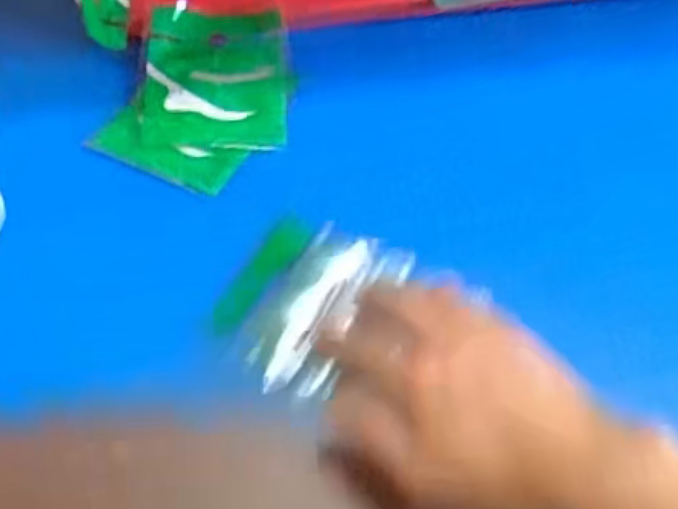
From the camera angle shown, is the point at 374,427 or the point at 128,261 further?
the point at 128,261

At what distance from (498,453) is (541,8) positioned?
1.420 feet

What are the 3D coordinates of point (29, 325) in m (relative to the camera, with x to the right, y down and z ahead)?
(-0.188, 0.043, 0.522)

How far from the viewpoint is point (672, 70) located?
30.12 inches

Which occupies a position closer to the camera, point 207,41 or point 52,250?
point 52,250

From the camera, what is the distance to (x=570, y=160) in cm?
75.9

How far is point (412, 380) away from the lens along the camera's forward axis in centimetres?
44.3

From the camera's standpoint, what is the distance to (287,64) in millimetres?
650

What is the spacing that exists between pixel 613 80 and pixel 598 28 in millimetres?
43

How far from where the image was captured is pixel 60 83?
0.623m

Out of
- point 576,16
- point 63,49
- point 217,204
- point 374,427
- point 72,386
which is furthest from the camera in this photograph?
point 576,16

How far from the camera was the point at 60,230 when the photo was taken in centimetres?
55.3

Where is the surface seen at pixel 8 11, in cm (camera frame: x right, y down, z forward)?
(-25.5, -18.9, 66.6)

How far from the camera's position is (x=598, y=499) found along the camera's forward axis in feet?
1.306

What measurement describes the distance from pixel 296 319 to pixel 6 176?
21.2 cm

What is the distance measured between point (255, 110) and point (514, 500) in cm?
33.9

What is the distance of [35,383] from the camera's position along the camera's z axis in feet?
1.656

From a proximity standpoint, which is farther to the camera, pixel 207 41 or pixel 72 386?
pixel 207 41

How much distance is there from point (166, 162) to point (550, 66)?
33.1 cm

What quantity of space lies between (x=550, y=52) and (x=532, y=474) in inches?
16.94

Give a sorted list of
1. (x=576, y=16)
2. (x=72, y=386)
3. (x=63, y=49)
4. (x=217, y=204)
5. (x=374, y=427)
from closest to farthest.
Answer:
1. (x=374, y=427)
2. (x=72, y=386)
3. (x=217, y=204)
4. (x=63, y=49)
5. (x=576, y=16)

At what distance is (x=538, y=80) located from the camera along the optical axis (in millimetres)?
749

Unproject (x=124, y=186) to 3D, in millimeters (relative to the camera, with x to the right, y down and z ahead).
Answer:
(-143, -45, 580)
